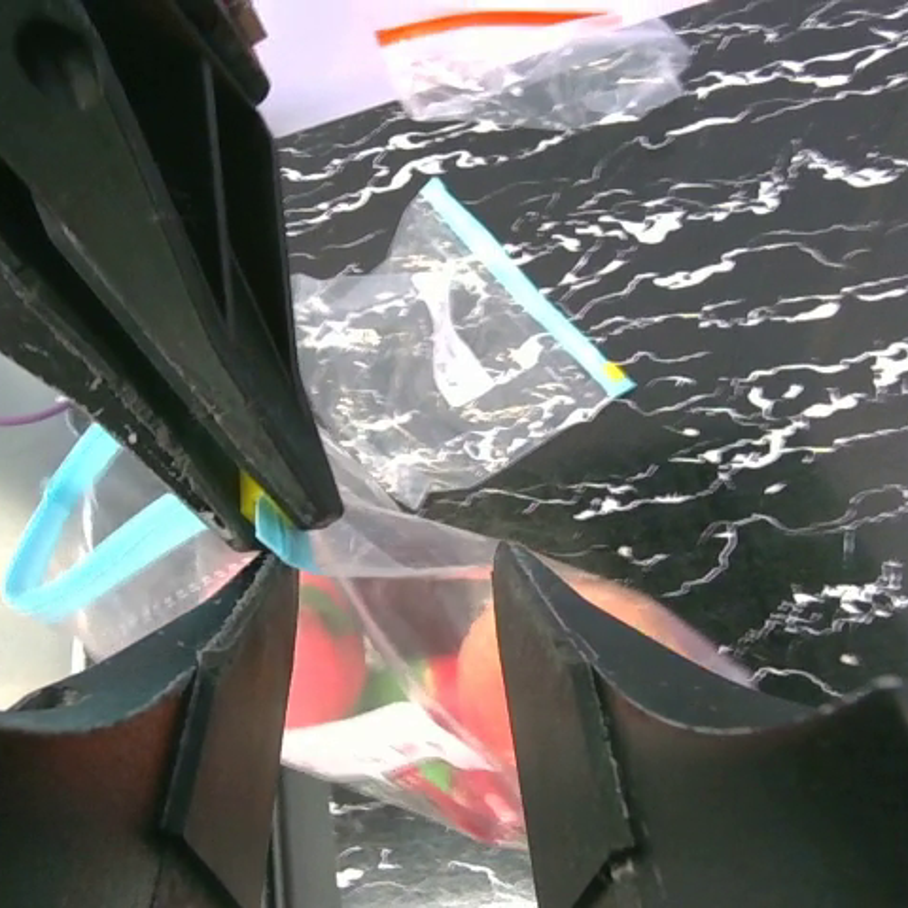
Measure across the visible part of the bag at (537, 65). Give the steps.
Real span ≈ 26.0 cm
Endpoints: (386, 65), (685, 65)
Span in pixels = 685 − 386 = 299 px
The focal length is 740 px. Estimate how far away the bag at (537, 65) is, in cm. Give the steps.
Distance from the camera = focal length × real span / span in pixels = 740 × 26.0 / 299 = 64.3 cm
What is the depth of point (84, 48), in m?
0.084
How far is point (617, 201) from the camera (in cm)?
56.5
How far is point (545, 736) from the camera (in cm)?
9.9
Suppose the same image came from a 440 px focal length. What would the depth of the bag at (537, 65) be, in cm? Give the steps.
Distance from the camera = focal length × real span / span in pixels = 440 × 26.0 / 299 = 38.3 cm
